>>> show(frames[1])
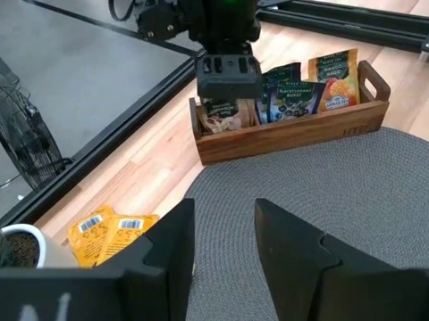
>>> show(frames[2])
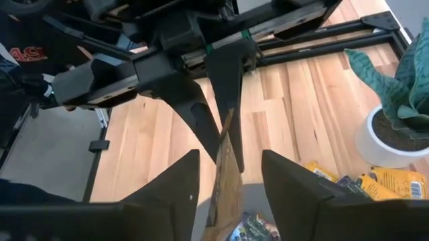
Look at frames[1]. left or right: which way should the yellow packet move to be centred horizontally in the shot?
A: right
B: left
A
